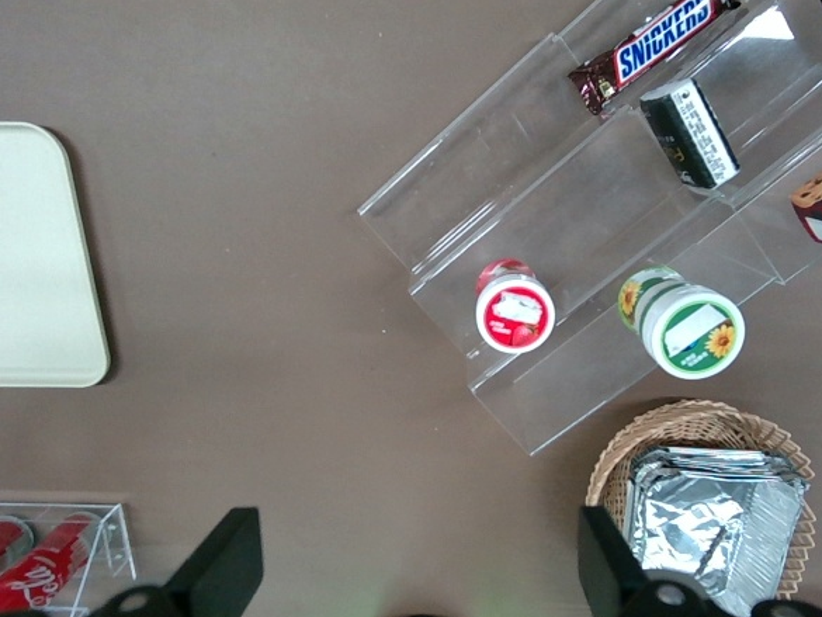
- The green gum would fall on which page of a book spread, left or right, if the image is printed mirrored?
- Left
- Which half of the photo, left or right, would you crop off to keep the green gum?
- Left
